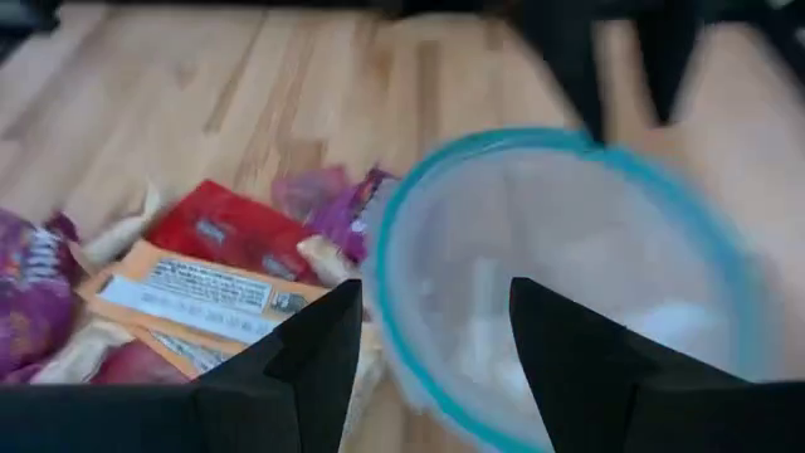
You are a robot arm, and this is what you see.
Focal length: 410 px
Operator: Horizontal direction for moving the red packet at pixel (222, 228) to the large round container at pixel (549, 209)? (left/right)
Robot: Right
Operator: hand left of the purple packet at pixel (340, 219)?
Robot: No
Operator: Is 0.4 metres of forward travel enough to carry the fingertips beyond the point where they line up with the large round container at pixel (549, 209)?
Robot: Yes
